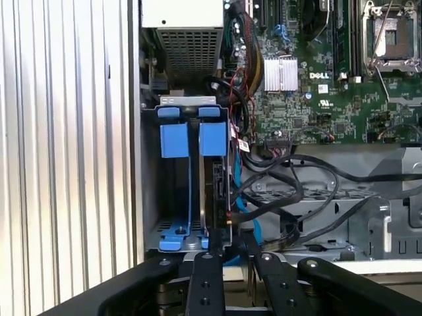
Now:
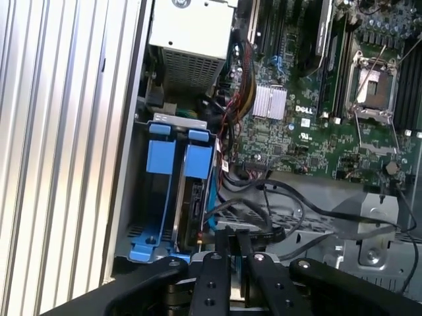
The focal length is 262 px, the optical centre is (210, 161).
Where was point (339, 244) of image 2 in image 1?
[383, 204]
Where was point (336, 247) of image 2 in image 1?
[381, 208]
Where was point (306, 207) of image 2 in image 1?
[340, 177]
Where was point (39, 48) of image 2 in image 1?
[47, 67]
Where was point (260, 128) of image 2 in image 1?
[275, 103]
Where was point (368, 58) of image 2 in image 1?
[381, 6]
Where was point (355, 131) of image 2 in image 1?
[380, 88]
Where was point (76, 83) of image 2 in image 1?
[86, 93]
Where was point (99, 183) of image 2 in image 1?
[124, 187]
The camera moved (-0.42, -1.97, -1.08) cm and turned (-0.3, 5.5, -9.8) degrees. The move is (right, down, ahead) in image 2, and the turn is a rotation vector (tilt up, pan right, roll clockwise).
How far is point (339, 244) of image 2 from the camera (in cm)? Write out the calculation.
In image 1: (383, 204)
Lens distortion: small
Without the rotation = (383, 204) rotated by (0.3, -5.5, 9.8) degrees = (340, 225)
Parallax in y = 225 - 244 = -19 px
Pixels from centre = 225 - 161 = 64 px
Depth = (focal length * move down - pixels from centre * move ahead) / parallax = (262 * (-1.97) - 64 * (-1.08)) / (-19) = (-516.14 - (-69.12)) / (-19) = -447.02 / (-19) = 23.5 cm
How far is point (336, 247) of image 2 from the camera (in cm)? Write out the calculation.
In image 1: (381, 208)
Lens distortion: small
Without the rotation = (381, 208) rotated by (0.3, -5.5, 9.8) degrees = (338, 229)
Parallax in y = 229 - 247 = -18 px
Pixels from centre = 229 - 161 = 68 px
Depth = (focal length * move down - pixels from centre * move ahead) / parallax = (262 * (-1.97) - 68 * (-1.08)) / (-18) = (-516.14 - (-73.44)) / (-18) = -442.7 / (-18) = 24.6 cm
